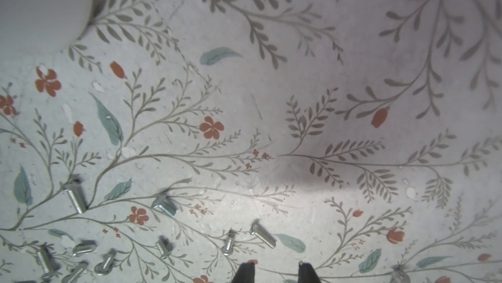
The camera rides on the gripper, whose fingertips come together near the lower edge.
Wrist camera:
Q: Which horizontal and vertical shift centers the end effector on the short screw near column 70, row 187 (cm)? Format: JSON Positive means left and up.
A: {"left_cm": 14.3, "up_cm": 1.4}
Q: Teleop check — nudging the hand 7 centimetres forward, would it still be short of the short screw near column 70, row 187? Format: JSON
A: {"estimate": false}
